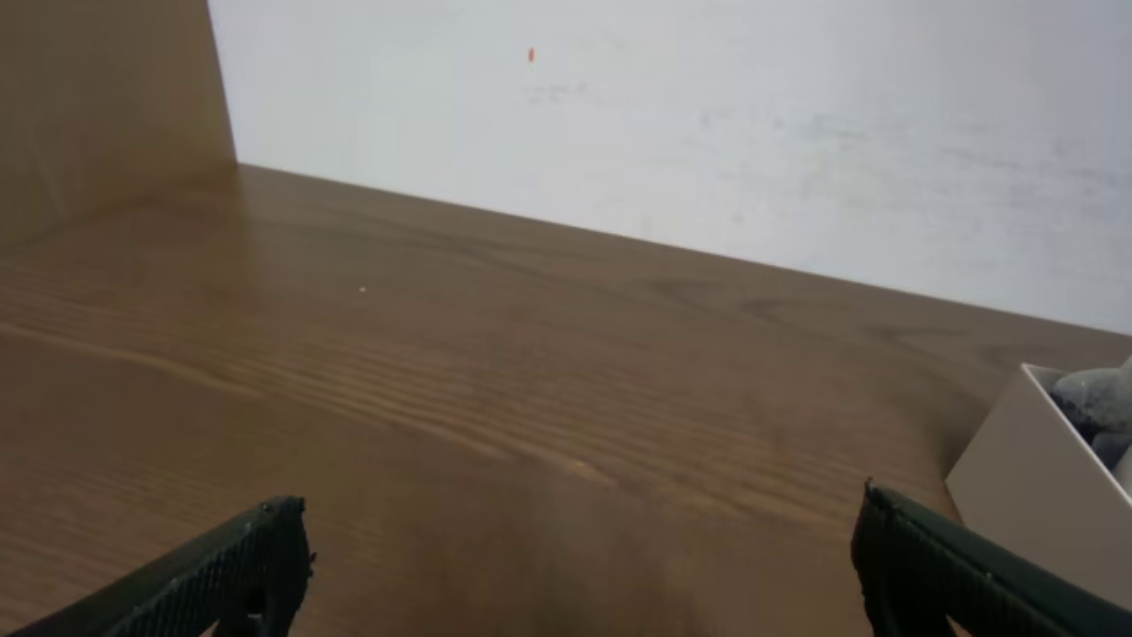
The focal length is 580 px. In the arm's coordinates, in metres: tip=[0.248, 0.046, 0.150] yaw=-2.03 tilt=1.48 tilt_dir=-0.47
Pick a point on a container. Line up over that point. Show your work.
Container: at (1024, 469)
Where the gripper would land: below the picture
Offset right in the picture ≈ 0.241 m
Offset up in the picture ≈ 0.139 m
Picture right, in the arm's axes = (cos(yaw), sin(yaw)) = (cos(-2.03), sin(-2.03)) = (-0.443, -0.896)
Picture up, in the arm's axes = (-sin(yaw), cos(yaw)) = (0.896, -0.443)
Move = offset right * picture right + offset up * picture up = 0.241 * (-0.443, -0.896) + 0.139 * (0.896, -0.443) = (0.018, -0.278) m
New position = tip + move = (0.248, 0.046) + (0.018, -0.278) = (0.266, -0.232) m
Length of the move = sqrt(0.018^2 + (-0.278)^2) = 0.279 m
Lined up already (within 0.02 m)? 0.279 >= 0.02, so no
